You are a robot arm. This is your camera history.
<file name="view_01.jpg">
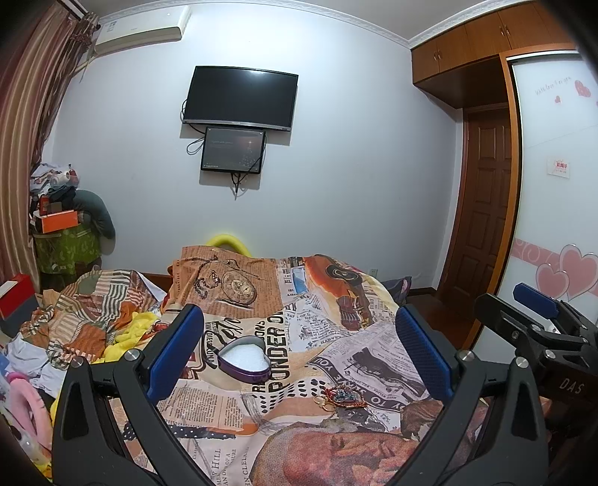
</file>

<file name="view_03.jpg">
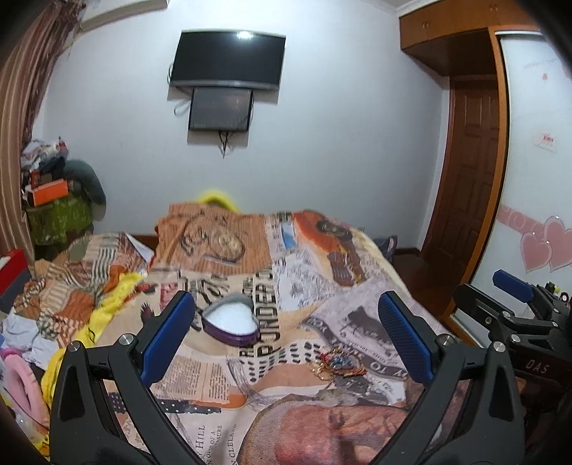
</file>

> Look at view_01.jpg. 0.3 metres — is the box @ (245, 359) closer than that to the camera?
no
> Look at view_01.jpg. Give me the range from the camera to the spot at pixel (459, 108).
about 1.69 metres
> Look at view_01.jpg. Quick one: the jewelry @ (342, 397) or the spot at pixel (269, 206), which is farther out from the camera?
the spot at pixel (269, 206)
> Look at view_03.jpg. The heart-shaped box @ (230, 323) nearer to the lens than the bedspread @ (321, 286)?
yes
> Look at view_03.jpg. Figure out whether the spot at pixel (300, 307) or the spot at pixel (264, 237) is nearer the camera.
the spot at pixel (300, 307)
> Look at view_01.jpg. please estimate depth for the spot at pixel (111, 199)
about 1.25 metres
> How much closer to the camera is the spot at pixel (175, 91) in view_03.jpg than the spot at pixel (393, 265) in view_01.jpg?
0.84 metres
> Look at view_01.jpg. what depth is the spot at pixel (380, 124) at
about 1.60 metres
